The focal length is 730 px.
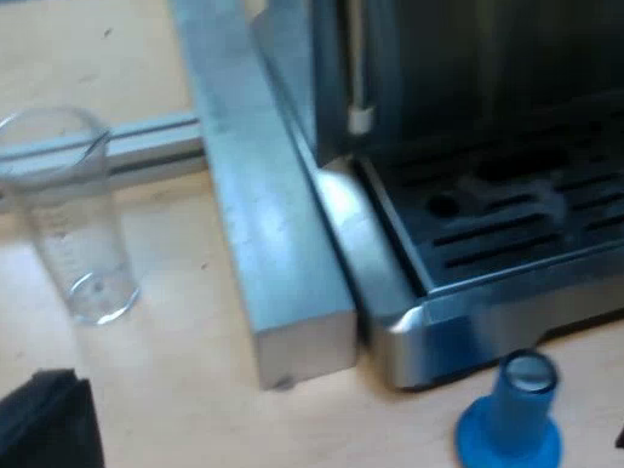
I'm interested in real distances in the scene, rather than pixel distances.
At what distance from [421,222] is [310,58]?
0.104 metres

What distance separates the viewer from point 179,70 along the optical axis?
1.958 feet

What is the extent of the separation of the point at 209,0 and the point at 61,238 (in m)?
0.268

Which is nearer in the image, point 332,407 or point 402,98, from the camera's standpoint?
point 332,407

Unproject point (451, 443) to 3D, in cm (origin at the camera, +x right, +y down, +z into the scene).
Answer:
(6.9, 10.4, 36.0)

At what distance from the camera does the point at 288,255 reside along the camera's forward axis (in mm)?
385

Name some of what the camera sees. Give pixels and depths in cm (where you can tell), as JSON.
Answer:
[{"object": "aluminium rail", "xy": [263, 206], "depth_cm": 41.2}, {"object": "empty measuring glass", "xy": [64, 215]}, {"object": "espresso machine", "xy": [531, 183], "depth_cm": 40.4}, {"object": "blue tamper", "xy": [513, 424], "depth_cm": 31.6}]

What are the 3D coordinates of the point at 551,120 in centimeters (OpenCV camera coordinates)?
(14.5, -6.8, 44.1)

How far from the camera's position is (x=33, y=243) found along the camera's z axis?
381 mm

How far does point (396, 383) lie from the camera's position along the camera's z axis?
0.365 meters

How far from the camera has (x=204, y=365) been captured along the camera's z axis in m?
0.402

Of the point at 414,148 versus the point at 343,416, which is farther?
the point at 414,148

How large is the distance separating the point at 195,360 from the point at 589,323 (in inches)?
8.63

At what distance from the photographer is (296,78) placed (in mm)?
449

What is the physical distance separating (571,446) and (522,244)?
0.103 meters

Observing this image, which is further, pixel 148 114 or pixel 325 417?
pixel 148 114

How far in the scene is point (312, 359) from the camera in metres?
0.378

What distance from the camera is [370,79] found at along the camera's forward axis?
0.395 metres
